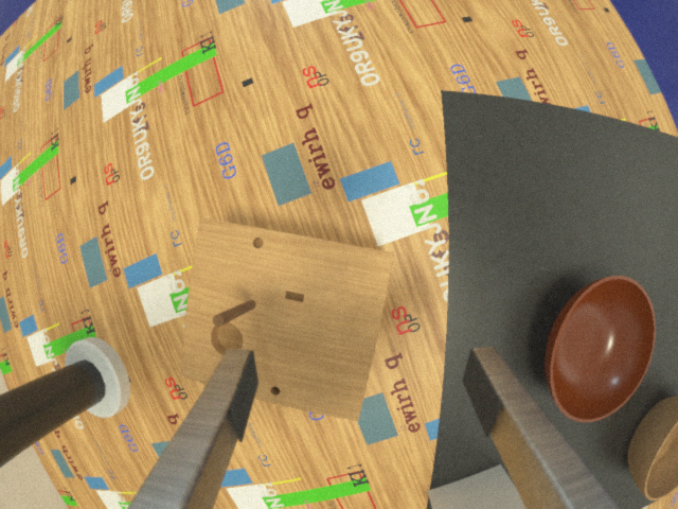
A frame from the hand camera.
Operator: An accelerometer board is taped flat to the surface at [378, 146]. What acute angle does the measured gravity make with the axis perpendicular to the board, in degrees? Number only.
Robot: 0
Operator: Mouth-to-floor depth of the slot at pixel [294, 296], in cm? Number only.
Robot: 0.7
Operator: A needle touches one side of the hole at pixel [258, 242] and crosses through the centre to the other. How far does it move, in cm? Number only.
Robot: 0.7
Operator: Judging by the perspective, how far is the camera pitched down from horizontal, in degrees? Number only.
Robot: 87
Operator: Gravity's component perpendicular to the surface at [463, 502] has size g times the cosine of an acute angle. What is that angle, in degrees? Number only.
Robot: 90
